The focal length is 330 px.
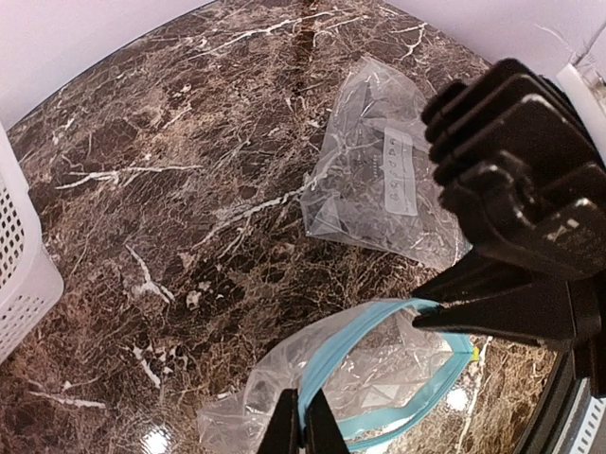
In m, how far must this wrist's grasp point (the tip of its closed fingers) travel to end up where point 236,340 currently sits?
0.165

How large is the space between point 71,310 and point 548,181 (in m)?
0.322

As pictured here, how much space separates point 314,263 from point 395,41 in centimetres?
40.2

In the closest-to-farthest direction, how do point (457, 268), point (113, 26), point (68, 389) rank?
point (457, 268) → point (68, 389) → point (113, 26)

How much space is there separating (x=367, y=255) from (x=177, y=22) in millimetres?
463

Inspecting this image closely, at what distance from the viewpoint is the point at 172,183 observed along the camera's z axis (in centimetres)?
30.0

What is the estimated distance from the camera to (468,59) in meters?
0.461

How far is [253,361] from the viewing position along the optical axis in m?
0.240

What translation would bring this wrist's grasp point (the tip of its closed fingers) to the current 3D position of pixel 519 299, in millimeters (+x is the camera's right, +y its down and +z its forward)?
(77, -29, 2)

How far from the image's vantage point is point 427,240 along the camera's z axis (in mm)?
298

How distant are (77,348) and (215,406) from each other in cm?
13.2

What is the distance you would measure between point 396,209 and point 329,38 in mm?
299

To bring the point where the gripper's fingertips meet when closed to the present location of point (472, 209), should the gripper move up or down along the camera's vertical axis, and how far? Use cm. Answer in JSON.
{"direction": "up", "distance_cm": 5.7}

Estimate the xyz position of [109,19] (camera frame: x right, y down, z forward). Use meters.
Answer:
(-0.281, -0.317, 0.366)

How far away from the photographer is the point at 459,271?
12.3cm

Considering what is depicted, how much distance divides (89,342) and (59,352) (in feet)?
0.115

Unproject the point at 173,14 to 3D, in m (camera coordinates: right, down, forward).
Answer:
(-0.208, -0.368, 0.449)

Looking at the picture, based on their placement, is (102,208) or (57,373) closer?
(57,373)

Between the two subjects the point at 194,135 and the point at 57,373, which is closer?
the point at 57,373

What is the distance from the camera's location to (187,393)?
8.79 inches

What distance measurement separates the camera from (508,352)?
255 millimetres

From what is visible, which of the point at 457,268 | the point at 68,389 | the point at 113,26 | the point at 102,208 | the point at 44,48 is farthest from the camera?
the point at 113,26

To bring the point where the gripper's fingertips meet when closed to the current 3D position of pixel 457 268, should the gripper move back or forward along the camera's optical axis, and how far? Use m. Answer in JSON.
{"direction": "forward", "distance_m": 0.033}

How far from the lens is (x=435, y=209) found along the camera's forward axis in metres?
0.315

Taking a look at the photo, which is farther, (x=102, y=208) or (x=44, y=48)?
(x=44, y=48)

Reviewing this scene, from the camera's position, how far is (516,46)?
1.459 feet

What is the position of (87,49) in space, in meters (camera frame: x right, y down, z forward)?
(-0.315, -0.272, 0.372)
